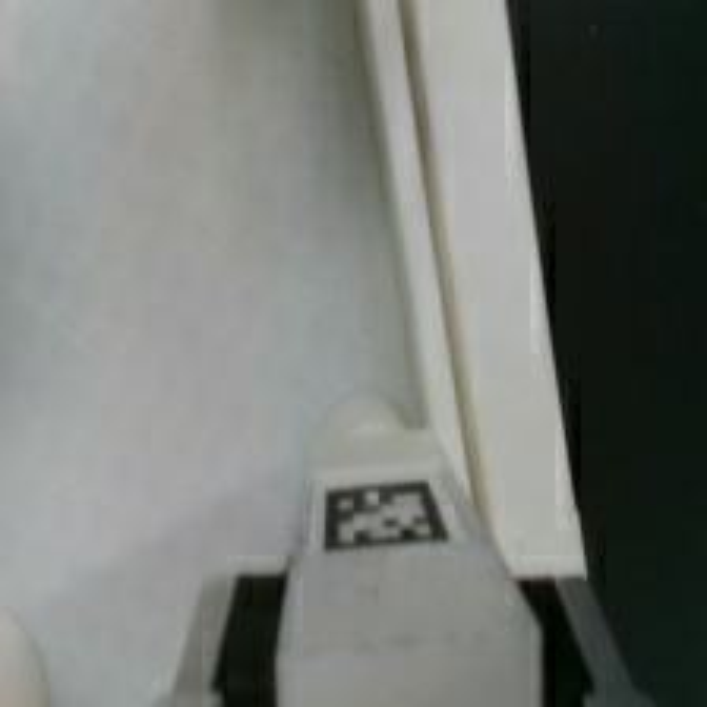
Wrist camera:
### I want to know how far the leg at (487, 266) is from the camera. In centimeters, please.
11.4 centimeters

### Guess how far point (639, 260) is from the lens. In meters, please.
0.148 meters

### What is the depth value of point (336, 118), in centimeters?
14.0 centimeters

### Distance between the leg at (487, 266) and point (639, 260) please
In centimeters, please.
6.3 centimeters

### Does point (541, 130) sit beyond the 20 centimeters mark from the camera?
No

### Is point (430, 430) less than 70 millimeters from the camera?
No

